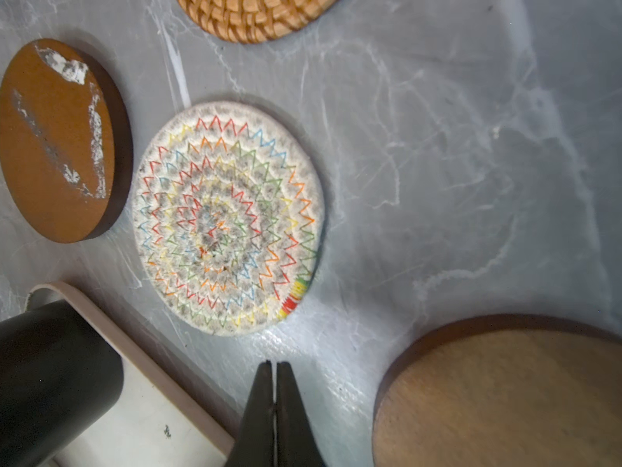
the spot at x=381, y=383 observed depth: 11.9 cm
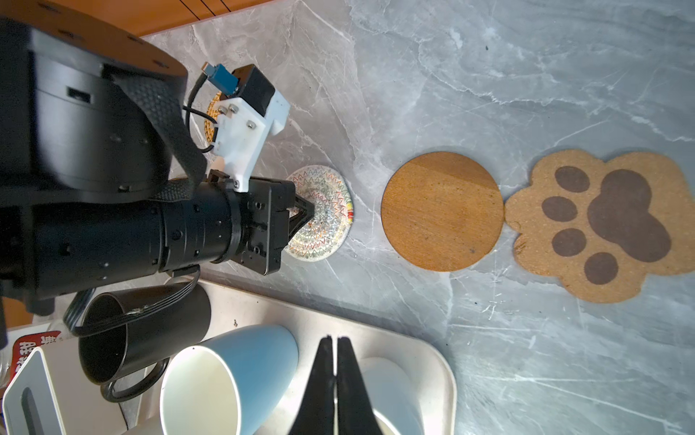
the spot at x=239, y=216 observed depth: 18.3 cm
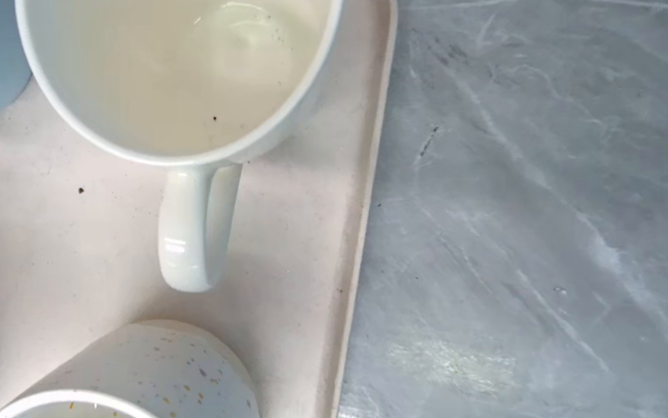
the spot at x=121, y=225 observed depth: 22.3 cm
